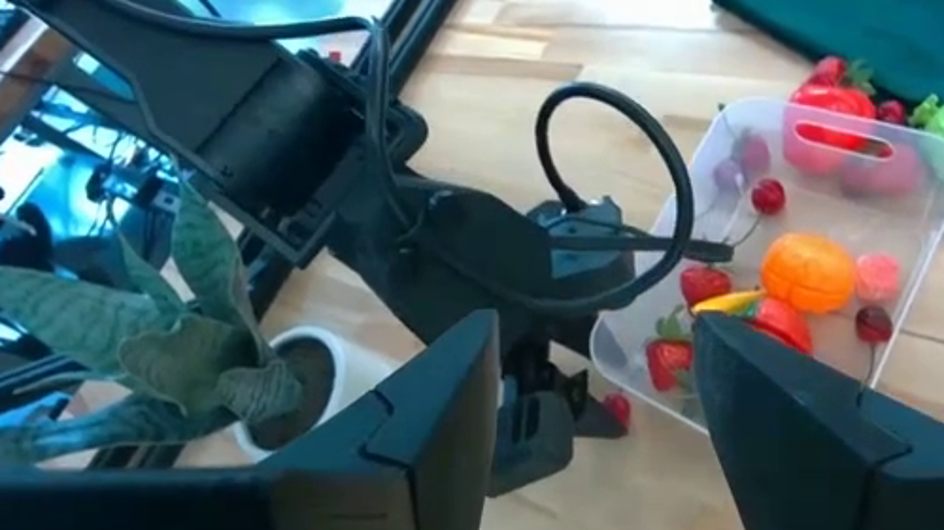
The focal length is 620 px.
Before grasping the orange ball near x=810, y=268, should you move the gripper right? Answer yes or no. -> Yes.
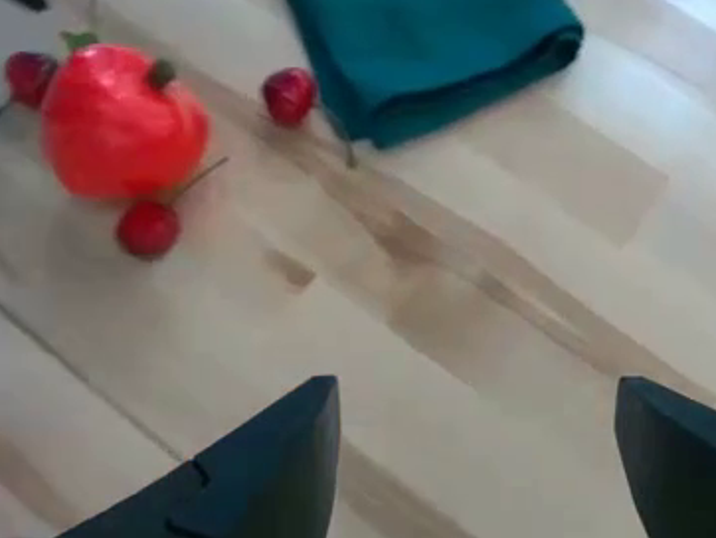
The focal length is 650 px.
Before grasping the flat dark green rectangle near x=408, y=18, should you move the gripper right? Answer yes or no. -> No.
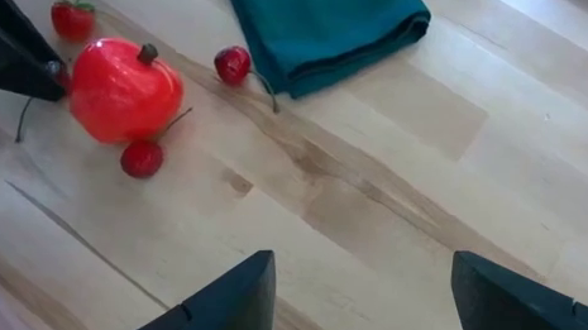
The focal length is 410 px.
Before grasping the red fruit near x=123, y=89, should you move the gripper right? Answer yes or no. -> No.
